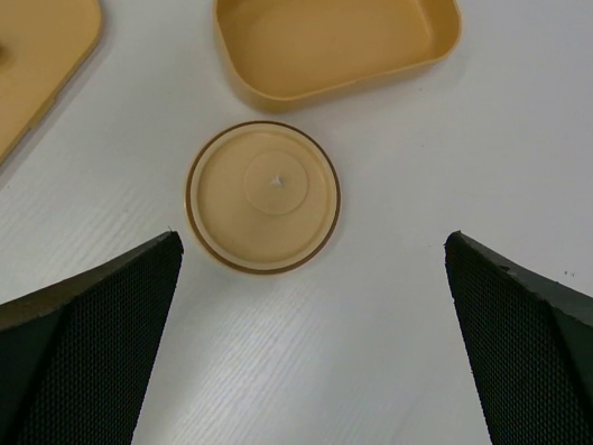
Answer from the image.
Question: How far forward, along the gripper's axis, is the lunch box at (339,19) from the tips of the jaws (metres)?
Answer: 0.255

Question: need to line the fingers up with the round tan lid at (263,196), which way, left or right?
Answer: left

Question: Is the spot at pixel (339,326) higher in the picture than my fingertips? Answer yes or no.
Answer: No.

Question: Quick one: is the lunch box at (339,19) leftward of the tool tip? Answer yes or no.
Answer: No.

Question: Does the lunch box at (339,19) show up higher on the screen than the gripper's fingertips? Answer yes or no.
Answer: Yes.

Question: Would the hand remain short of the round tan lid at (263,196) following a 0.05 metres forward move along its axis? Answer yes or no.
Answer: Yes.

